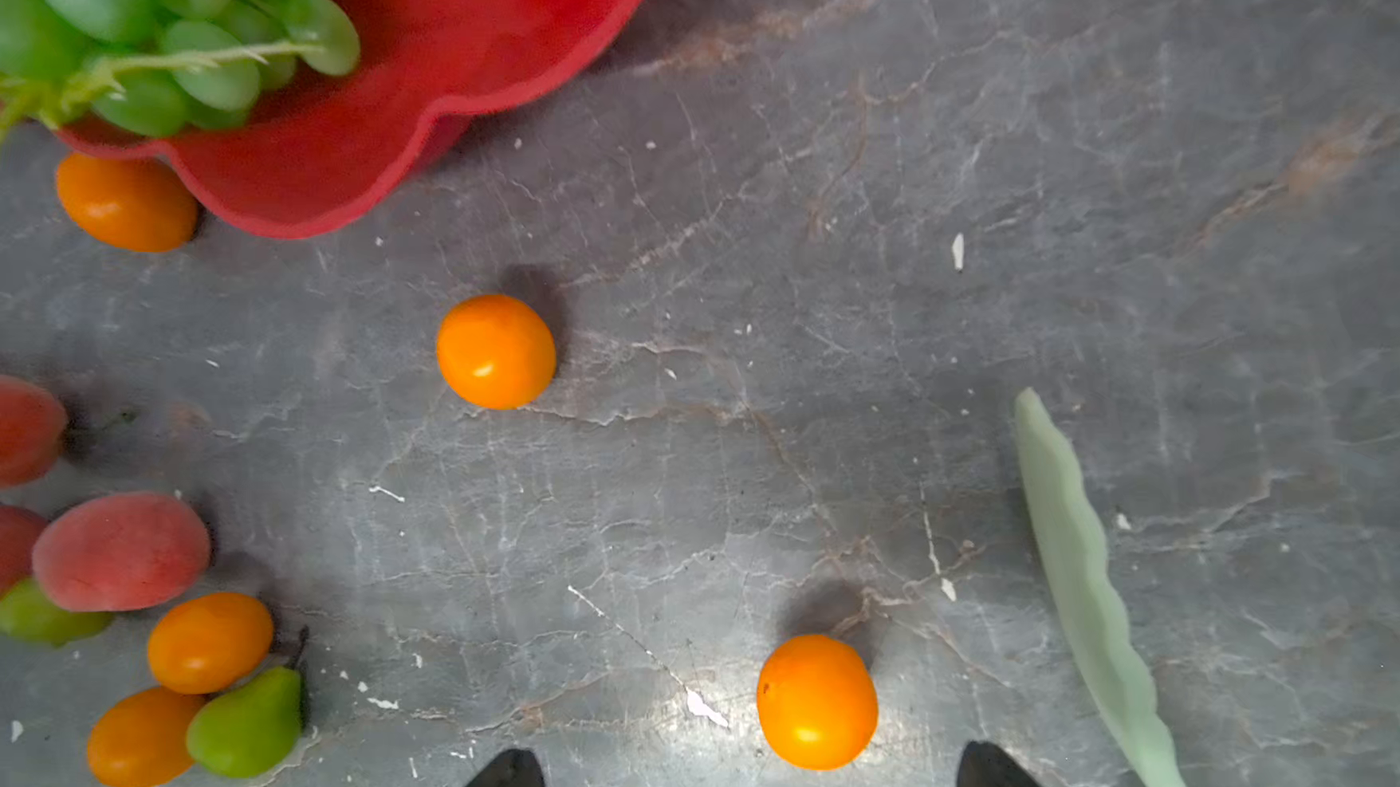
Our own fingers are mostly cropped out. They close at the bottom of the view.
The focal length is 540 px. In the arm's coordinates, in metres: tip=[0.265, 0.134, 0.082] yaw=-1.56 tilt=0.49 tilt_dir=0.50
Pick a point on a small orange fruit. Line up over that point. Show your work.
Small orange fruit: pixel (210, 641)
Where the gripper would land: (787, 662)
Offset right in the picture ≈ -0.201 m
Offset up in the picture ≈ -0.010 m (as if seen from straight overhead; perspective puts the point's pixel above the landing spot)
Picture right, in the arm's axes = (cos(yaw), sin(yaw)) = (cos(-1.56), sin(-1.56)) = (0.011, -1.000)
Picture up, in the arm's axes = (-sin(yaw), cos(yaw)) = (1.000, 0.011)
Move = offset right × picture right + offset up × picture up = -0.201 × (0.011, -1.000) + (-0.010) × (1.000, 0.011) = (-0.012, 0.201) m
New position = tip + move = (0.265, 0.134) + (-0.012, 0.201) = (0.253, 0.335) m
Length of the move = √((-0.012)² + 0.201²) = 0.201 m
Lined up before the move (within 0.02 m)? 0.201 ≥ 0.02, so no
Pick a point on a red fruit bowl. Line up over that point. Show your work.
Red fruit bowl: pixel (459, 53)
Where the gripper would land: (787, 662)
Offset right in the picture ≈ -0.112 m
Offset up in the picture ≈ 0.175 m
Picture right, in the arm's axes = (cos(yaw), sin(yaw)) = (cos(-1.56), sin(-1.56)) = (0.011, -1.000)
Picture up, in the arm's axes = (-sin(yaw), cos(yaw)) = (1.000, 0.011)
Move = offset right × picture right + offset up × picture up = -0.112 × (0.011, -1.000) + 0.175 × (1.000, 0.011) = (0.174, 0.114) m
New position = tip + move = (0.265, 0.134) + (0.174, 0.114) = (0.439, 0.248) m
Length of the move = √(0.174² + 0.114²) = 0.208 m
Lined up before the move (within 0.02 m)? 0.208 ≥ 0.02, so no
